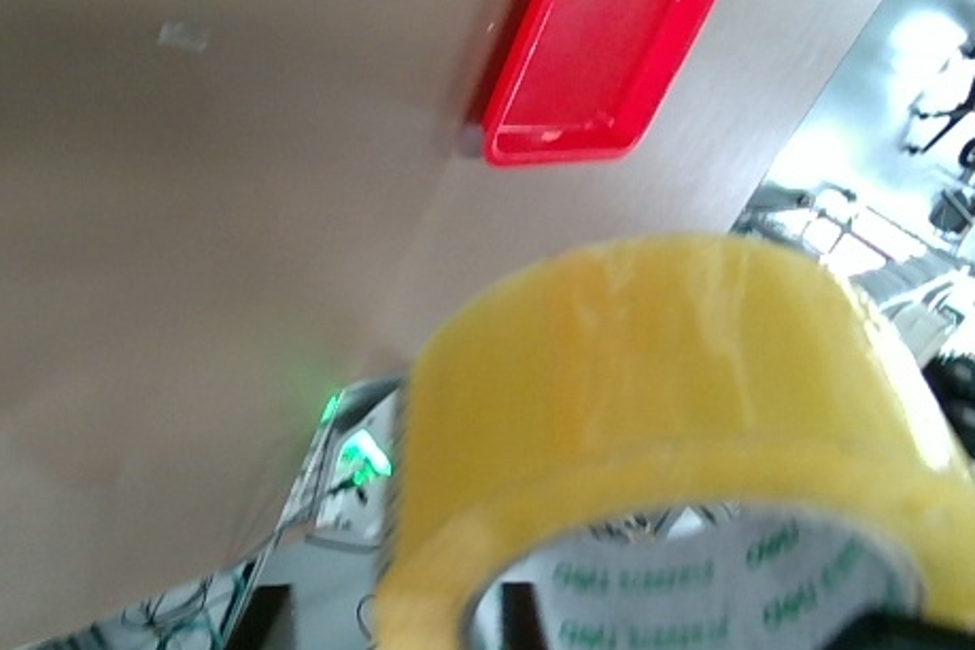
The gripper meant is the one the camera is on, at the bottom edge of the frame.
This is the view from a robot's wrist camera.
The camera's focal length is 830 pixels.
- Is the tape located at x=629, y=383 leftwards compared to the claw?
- No
